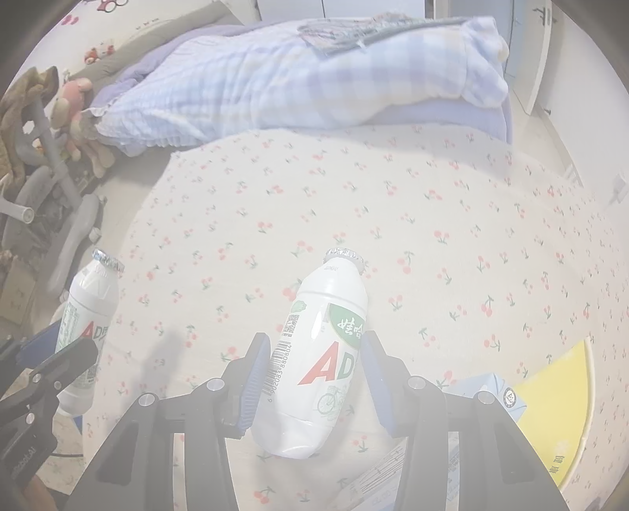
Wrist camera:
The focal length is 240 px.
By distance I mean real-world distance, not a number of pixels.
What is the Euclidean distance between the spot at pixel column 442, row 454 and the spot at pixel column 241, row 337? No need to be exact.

6 inches.

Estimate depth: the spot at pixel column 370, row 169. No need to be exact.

9 inches.

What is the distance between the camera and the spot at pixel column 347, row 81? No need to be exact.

8 inches.

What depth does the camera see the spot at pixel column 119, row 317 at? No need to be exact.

8 inches.

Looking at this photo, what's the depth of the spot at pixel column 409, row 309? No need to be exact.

6 inches.

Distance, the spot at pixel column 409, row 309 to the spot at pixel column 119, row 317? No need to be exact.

11 inches.

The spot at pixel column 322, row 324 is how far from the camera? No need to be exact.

4 inches.

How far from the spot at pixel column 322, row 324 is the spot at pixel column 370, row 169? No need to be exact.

7 inches.

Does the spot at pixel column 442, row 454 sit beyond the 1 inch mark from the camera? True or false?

True.

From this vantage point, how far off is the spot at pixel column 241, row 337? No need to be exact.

7 inches.

